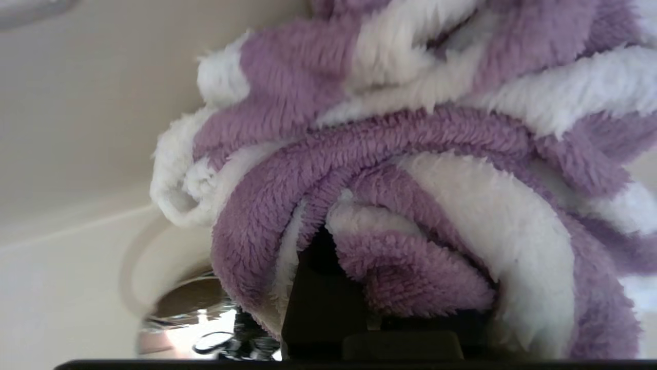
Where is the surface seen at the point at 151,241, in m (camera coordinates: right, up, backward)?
(-0.092, -0.027, -0.172)

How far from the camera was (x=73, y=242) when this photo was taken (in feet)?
0.571

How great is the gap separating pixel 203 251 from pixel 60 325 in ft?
0.292

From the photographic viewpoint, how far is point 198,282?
16.7cm

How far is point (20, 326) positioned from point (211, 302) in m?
0.105

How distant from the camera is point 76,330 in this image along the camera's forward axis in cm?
17.5

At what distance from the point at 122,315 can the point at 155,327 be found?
0.018 metres

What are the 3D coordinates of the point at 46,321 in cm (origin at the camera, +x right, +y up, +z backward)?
(-14.9, -7.0, -17.4)

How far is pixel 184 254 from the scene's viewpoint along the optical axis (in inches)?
6.63

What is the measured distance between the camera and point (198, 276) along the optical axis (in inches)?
6.59

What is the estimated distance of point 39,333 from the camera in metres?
0.175

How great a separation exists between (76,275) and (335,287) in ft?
0.543

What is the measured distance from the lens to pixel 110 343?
0.176 metres

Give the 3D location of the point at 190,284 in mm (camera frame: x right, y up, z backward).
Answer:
(-70, -48, -168)

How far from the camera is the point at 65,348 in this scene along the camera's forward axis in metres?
0.175

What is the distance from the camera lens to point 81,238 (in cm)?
17.4
